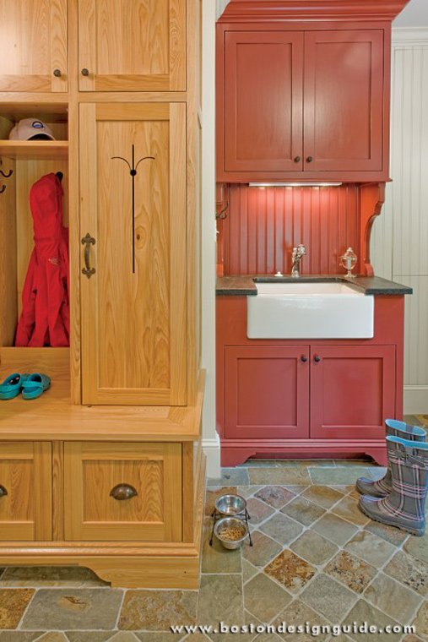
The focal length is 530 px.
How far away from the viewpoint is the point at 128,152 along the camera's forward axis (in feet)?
6.34

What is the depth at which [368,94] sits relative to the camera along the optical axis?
3053mm

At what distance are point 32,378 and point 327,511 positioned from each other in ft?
4.59

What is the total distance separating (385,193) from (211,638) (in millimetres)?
2850

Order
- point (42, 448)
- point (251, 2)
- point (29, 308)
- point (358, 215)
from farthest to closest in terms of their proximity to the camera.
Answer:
point (358, 215), point (251, 2), point (29, 308), point (42, 448)

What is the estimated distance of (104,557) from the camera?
69.7 inches

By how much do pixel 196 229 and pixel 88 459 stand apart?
0.93 m

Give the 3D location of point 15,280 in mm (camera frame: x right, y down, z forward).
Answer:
(-927, -187, 2455)

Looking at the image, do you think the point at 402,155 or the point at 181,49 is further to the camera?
the point at 402,155

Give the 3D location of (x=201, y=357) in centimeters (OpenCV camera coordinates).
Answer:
(-6, 19, 265)

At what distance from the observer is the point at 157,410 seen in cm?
196

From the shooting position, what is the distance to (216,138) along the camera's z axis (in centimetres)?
308

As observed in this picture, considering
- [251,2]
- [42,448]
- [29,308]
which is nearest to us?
[42,448]

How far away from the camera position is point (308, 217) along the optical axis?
11.4 feet

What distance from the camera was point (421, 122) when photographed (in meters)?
3.46

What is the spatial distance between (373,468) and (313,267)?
1349 millimetres

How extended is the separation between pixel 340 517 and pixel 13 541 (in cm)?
131

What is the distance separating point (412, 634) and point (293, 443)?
1.33 meters

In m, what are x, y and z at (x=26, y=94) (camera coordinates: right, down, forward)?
(-0.70, -0.85, 1.97)

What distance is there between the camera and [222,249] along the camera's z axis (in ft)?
11.2

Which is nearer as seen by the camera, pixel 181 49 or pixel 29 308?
pixel 181 49

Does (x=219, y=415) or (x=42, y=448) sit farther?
(x=219, y=415)

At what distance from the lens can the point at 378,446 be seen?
282 cm
